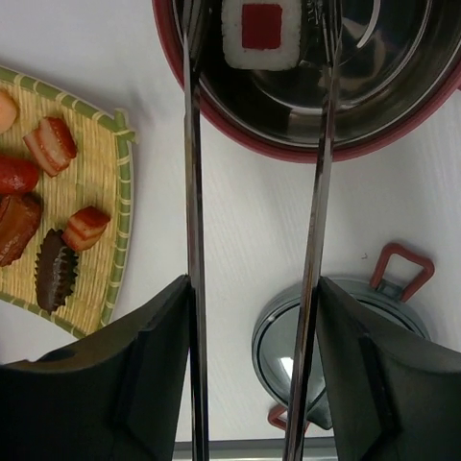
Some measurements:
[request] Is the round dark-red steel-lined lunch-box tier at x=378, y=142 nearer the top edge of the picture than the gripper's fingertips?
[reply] yep
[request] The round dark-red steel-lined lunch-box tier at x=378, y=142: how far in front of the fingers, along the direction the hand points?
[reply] around 6.6 centimeters
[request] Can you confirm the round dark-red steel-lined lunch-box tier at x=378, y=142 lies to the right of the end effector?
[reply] yep
